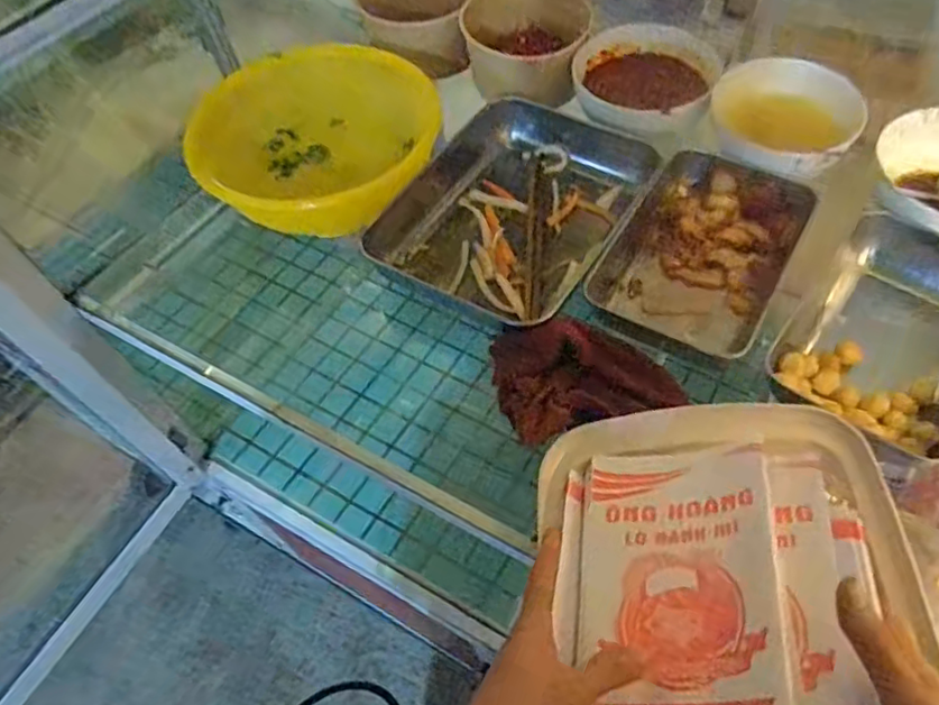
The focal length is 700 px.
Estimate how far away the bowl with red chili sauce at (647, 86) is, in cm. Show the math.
Endpoints: (571, 67), (723, 67)
Real size ≈ 16.5 cm
Size in pixels = 723 − 571 = 152 px
Depth = focal length × real size ÷ size in pixels = 700 × 16.5 ÷ 152 = 76.0 cm
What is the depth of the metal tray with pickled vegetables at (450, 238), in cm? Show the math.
Endpoints: (568, 115), (438, 303)
Real size ≈ 22.4 cm
Size in pixels = √((568 − 438)² + (303 − 115)²) = 229 px
Depth = focal length × real size ÷ size in pixels = 700 × 22.4 ÷ 229 = 68.5 cm
